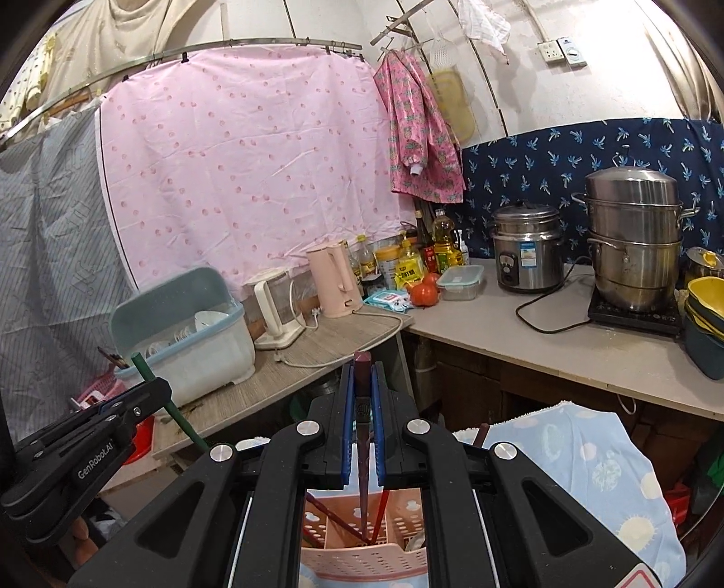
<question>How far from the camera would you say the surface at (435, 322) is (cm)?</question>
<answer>approx. 81.5 cm</answer>
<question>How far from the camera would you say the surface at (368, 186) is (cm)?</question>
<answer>approx. 115.8 cm</answer>
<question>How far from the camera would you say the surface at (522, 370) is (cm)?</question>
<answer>approx. 63.3 cm</answer>
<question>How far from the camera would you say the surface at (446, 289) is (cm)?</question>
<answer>approx. 90.8 cm</answer>
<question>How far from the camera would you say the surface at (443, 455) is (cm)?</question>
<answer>approx. 6.2 cm</answer>
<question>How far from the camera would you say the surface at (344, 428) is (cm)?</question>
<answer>approx. 7.8 cm</answer>
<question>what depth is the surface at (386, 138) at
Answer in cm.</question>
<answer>approx. 111.5 cm</answer>
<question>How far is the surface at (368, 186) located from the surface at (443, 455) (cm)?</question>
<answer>approx. 123.0 cm</answer>
